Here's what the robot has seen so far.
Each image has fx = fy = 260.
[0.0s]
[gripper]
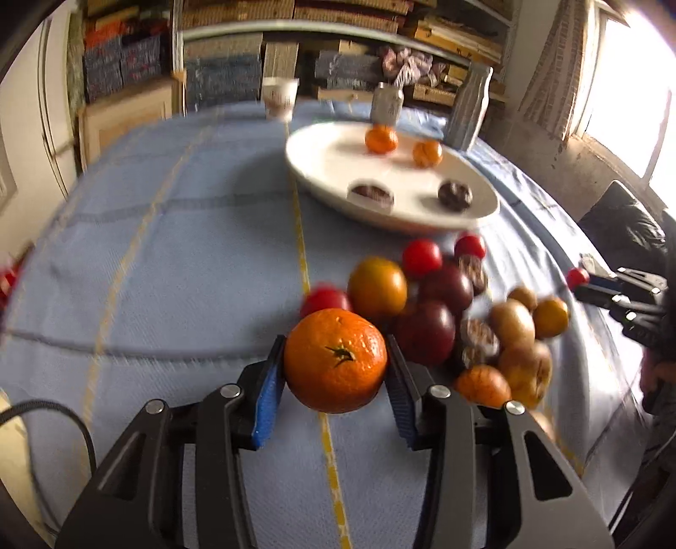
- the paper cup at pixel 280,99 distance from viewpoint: 39.9 centimetres
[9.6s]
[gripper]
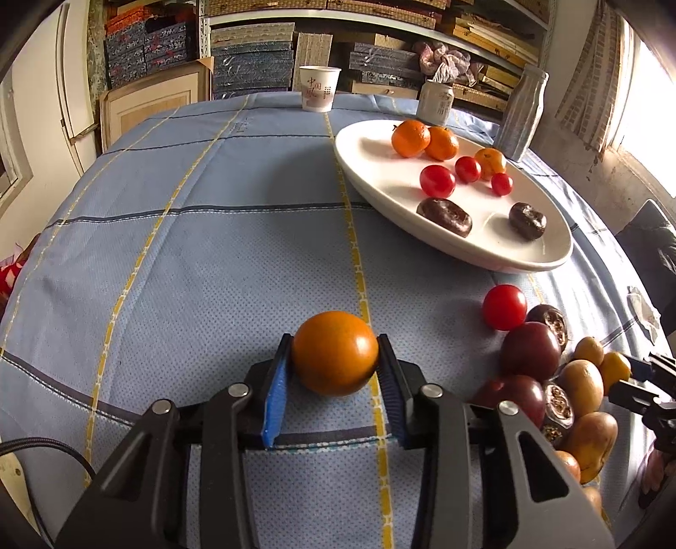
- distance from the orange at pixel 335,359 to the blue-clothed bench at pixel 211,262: 11.0 centimetres
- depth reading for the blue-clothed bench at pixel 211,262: 15.7 centimetres
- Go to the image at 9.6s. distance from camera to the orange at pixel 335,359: 9.4 centimetres
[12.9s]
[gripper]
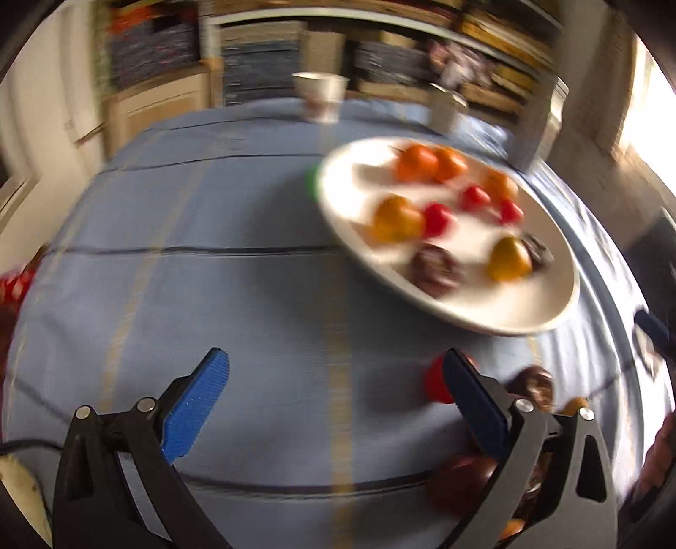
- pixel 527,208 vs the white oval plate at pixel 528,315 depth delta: 8.1 centimetres
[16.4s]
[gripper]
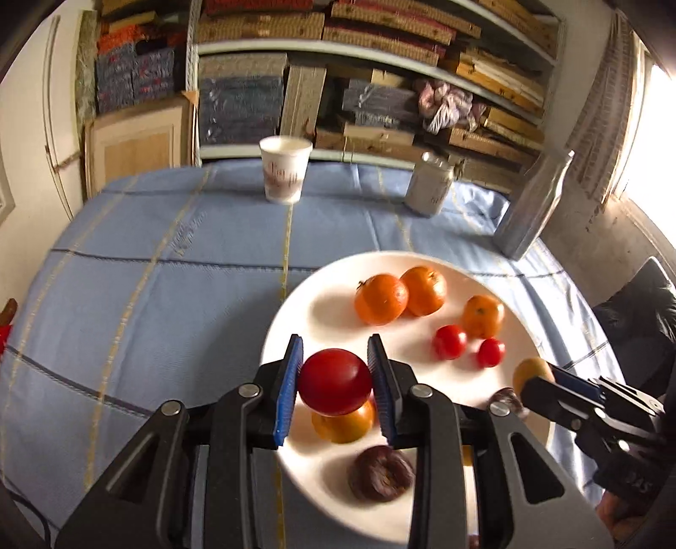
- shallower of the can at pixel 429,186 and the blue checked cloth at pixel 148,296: the blue checked cloth
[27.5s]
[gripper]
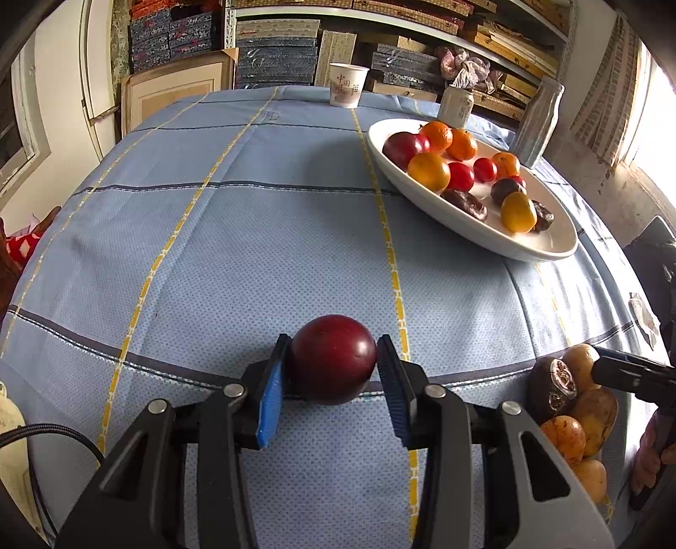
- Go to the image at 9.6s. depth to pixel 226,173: 22.7 centimetres
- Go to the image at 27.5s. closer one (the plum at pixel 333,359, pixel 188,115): the plum at pixel 333,359
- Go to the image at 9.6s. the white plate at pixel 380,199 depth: 15.4 centimetres
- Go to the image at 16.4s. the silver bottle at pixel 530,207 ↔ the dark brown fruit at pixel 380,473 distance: 39.8 centimetres
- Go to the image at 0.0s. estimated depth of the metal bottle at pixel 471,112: 39.8 centimetres
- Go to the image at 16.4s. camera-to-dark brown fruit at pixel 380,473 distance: 11.9 centimetres
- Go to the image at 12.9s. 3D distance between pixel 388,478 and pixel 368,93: 134.3 centimetres
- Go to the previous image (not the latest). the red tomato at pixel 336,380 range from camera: 9.6 centimetres
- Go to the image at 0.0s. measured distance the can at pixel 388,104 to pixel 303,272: 45.8 centimetres
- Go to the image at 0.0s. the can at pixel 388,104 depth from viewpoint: 44.3 centimetres
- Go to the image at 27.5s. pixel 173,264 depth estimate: 14.8 centimetres
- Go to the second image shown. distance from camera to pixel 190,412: 7.0 centimetres
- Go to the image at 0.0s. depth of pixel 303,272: 19.0 centimetres
